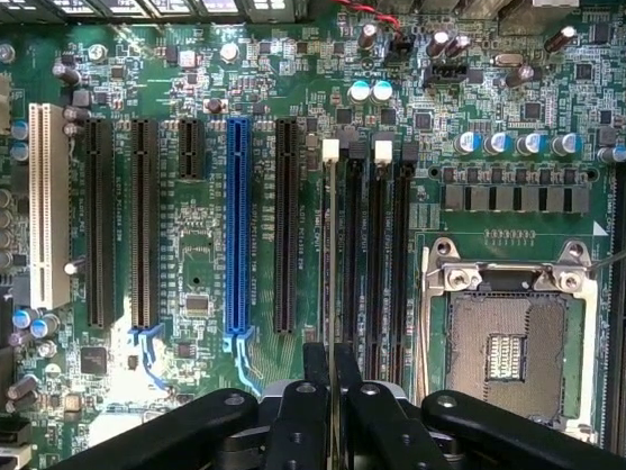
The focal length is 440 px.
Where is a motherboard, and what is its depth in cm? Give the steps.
Location: (233, 195)
Opposite edges: (6, 246), (613, 221)
Apparent size = sqrt((613 - 6)^2 + (246 - 221)^2) = 608 px
True size ≈ 26.6 cm
Depth = focal length * true size / apparent size = 440 * 26.6 / 608 = 19.2 cm
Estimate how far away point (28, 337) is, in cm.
19.2
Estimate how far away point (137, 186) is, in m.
0.185
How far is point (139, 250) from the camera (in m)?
0.192
